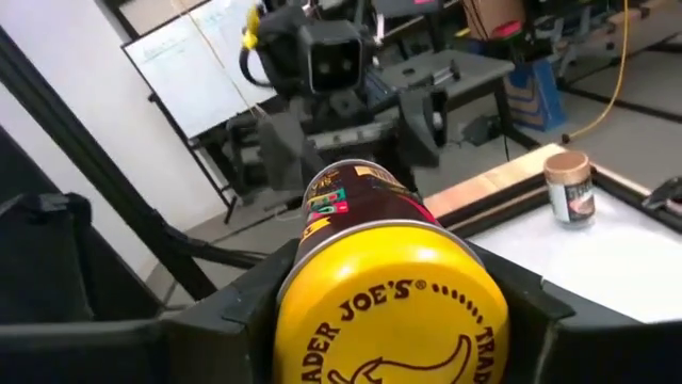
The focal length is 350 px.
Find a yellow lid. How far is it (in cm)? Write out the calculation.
Pixel: (394, 307)
Edges: (281, 305), (505, 305)
Apparent size = 505 - 281 = 224 px
Real size ≈ 4.3 cm
Depth = focal length · real size / apparent size = 350 · 4.3 / 224 = 6.7 cm
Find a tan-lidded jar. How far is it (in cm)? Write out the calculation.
Pixel: (567, 165)
Edges: (566, 152), (573, 226)
Apparent size = √((573 - 566)² + (226 - 152)²) = 74 px
Real size ≈ 11.7 cm
Depth = focal length · real size / apparent size = 350 · 11.7 / 74 = 55.3 cm
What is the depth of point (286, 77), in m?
0.317
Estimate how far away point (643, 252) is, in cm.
46.7
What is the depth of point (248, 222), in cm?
323.7
